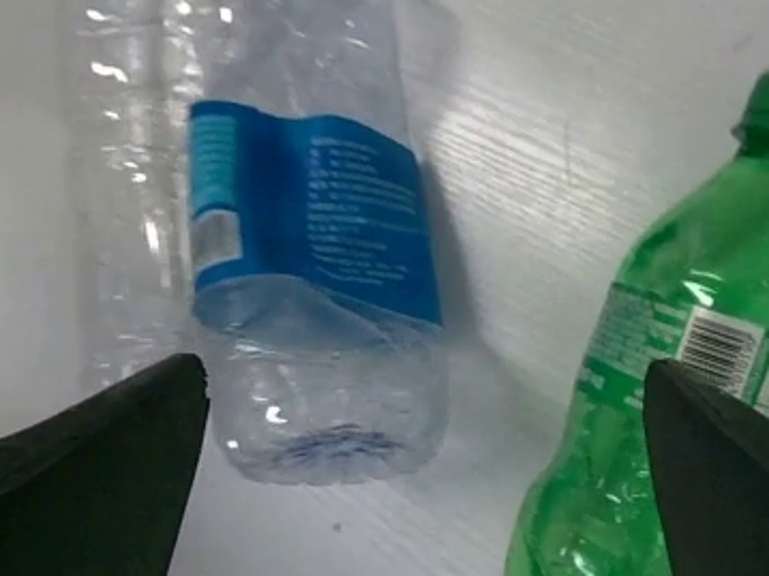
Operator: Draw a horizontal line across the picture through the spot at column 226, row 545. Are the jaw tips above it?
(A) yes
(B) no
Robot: A
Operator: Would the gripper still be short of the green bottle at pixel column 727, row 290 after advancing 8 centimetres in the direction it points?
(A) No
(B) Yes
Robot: A
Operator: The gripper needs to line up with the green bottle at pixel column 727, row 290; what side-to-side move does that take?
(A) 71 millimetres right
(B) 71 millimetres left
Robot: A
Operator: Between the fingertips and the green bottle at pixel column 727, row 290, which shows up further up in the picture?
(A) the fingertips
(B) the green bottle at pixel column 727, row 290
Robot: B
